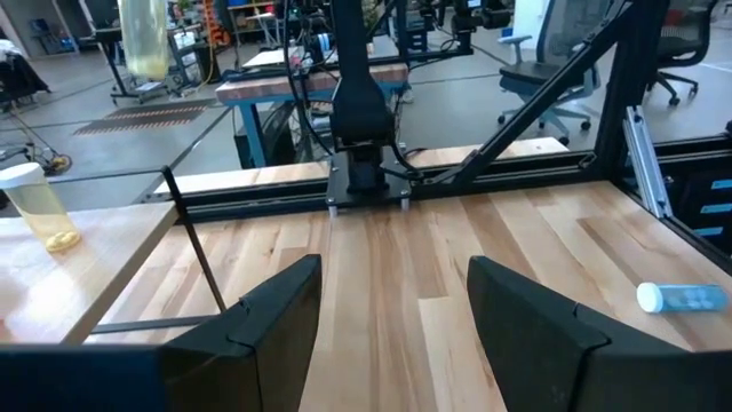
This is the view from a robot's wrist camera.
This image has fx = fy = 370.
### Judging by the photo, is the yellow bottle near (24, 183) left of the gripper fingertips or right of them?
left

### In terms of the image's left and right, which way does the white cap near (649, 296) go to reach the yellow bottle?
left

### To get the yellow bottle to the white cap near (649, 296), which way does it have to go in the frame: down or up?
down

